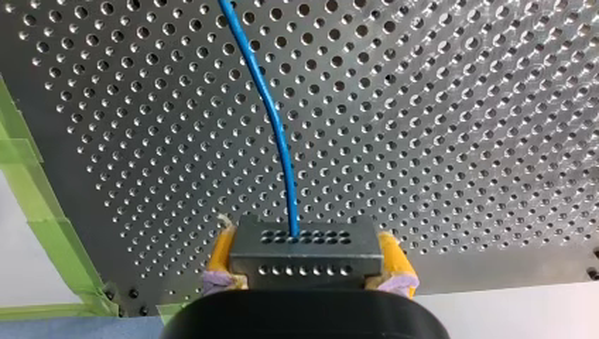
how far the spot at pixel <551, 182> from the spot at pixel <177, 112>
[A] 34.1 cm [B] 68.9 cm
A

How far away does the spot at pixel <578, 113> sit from the point where this was shot?
[A] 20.1 cm [B] 35.3 cm
B

I want the one farther from the camera, the spot at pixel <17, 215> or the spot at pixel <106, 311>.
[A] the spot at pixel <106, 311> [B] the spot at pixel <17, 215>
A

